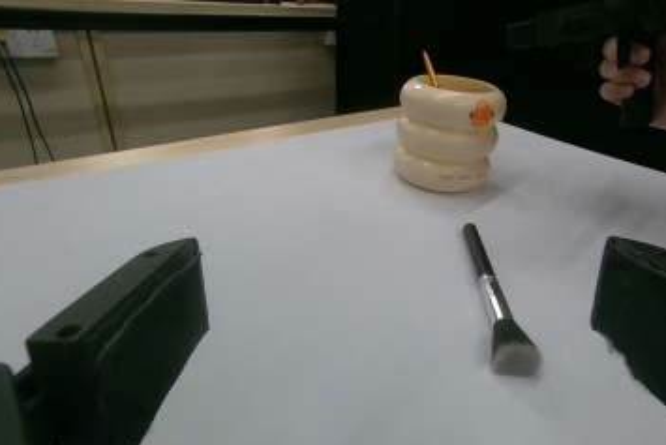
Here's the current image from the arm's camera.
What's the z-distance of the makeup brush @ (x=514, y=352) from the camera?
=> I'd estimate 21 cm.
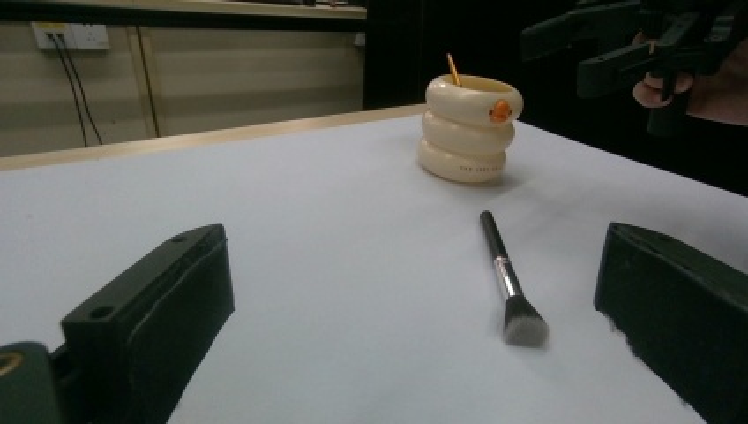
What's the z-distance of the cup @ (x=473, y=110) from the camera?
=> I'd estimate 37 cm.
